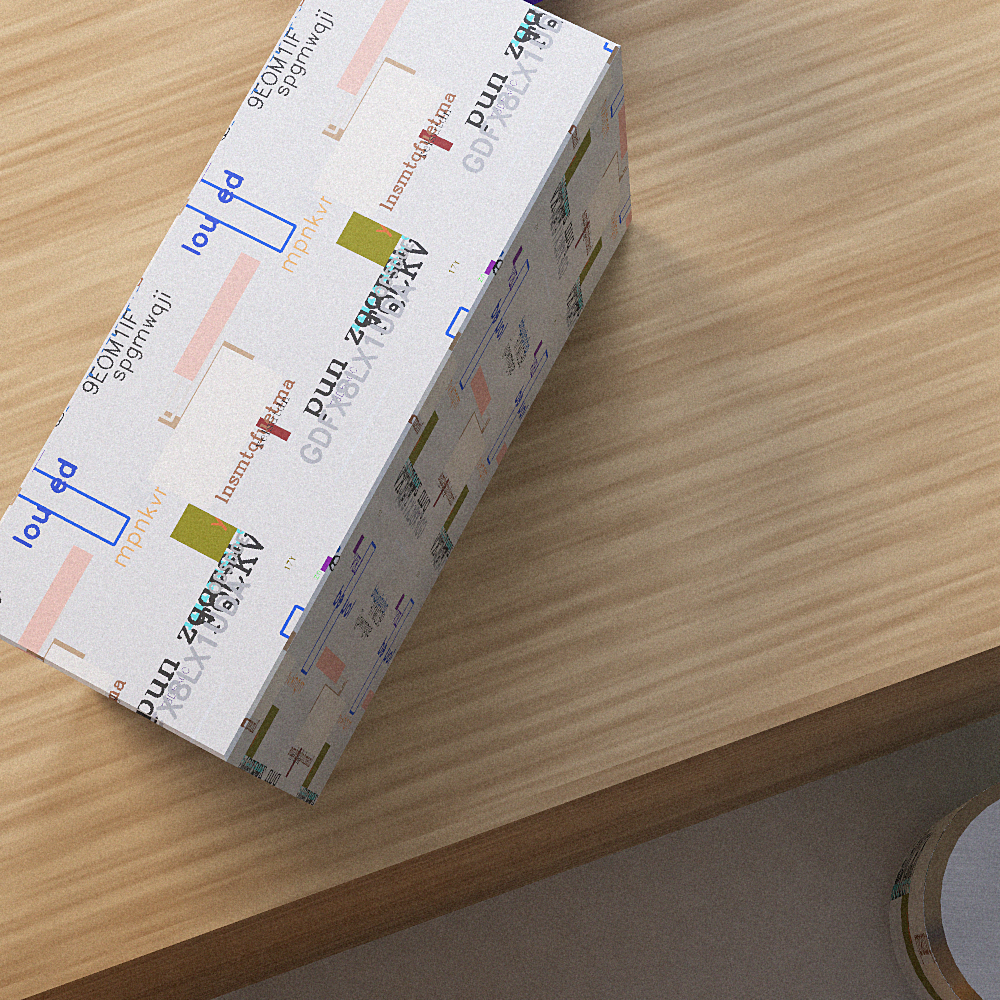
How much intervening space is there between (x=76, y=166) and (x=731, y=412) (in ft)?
0.558

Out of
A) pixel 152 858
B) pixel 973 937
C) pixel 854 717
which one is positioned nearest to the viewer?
pixel 152 858

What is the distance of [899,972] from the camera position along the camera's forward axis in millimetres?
696

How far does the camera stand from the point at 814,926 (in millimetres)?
701

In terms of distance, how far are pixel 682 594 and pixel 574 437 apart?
0.045 m

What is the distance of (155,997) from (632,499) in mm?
219

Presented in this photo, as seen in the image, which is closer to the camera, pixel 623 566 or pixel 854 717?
pixel 623 566

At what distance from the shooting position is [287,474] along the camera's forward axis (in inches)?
16.49

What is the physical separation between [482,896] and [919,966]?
13.6 centimetres

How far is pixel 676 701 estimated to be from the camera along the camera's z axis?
0.505 metres

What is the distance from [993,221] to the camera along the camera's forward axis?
524 mm

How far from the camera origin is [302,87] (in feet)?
1.428

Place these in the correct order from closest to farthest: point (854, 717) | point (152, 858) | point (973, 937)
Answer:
point (152, 858) < point (854, 717) < point (973, 937)

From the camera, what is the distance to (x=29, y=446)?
0.530 metres

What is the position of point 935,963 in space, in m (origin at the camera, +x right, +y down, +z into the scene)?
(0.116, 0.124, 0.597)

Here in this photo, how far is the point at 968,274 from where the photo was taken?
1.711ft

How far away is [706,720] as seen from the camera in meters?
0.504

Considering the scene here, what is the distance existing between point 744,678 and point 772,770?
0.383 ft

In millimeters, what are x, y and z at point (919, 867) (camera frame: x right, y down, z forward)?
(117, 103, 626)

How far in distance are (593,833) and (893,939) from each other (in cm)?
13.1

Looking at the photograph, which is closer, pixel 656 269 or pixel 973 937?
pixel 656 269

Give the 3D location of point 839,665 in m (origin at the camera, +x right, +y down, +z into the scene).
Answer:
(0.076, 0.037, 0.504)

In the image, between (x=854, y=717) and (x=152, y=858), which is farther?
(x=854, y=717)
